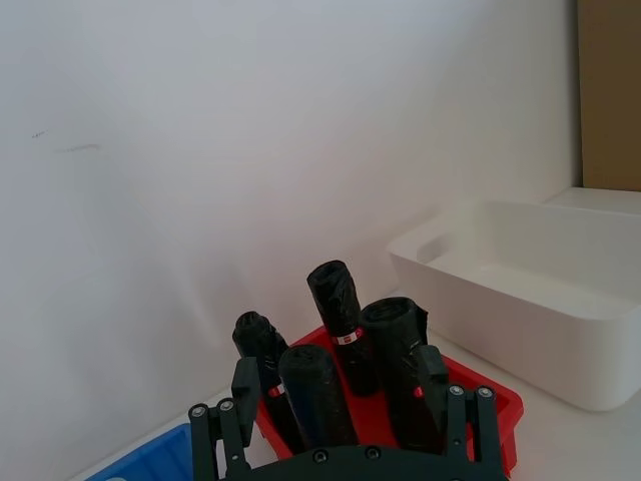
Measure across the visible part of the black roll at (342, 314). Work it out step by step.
Actual size ≈ 15.8 cm
Endpoints: (323, 263), (373, 393)
Apparent size = √((373 - 323)² + (393 - 263)²) = 139 px
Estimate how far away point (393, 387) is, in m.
0.323
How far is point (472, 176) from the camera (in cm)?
70.0
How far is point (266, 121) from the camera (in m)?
0.508
